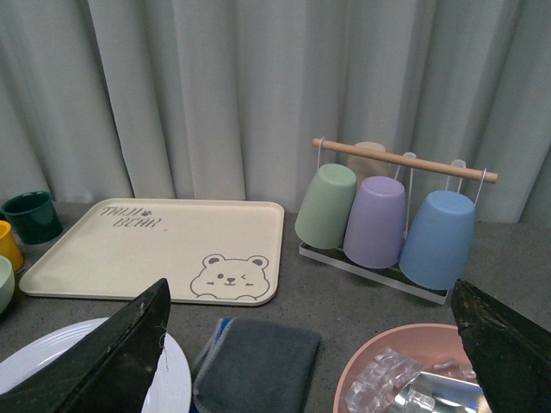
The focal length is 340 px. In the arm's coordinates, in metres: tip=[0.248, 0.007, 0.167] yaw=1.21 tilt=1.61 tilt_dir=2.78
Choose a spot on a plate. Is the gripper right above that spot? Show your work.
Plate: at (169, 395)
Spot straight below the gripper: below the image
Gap right in the image ~ -0.124 m
Gap up in the image ~ 0.135 m
Image right, in the arm's axes = (cos(yaw), sin(yaw)) = (cos(1.21), sin(1.21)) = (0.353, 0.936)
Image up, in the arm's axes = (-sin(yaw), cos(yaw)) = (-0.936, 0.353)
Move = gap right * image right + gap up * image up = -0.124 * (0.353, 0.936) + 0.135 * (-0.936, 0.353) = (-0.170, -0.068) m
New position = tip + move = (0.248, 0.007) + (-0.170, -0.068) = (0.078, -0.061) m
Length of the move = sqrt((-0.170)**2 + (-0.068)**2) = 0.183 m
Lined up (within 0.02 m)? 0.183 >= 0.02, so no
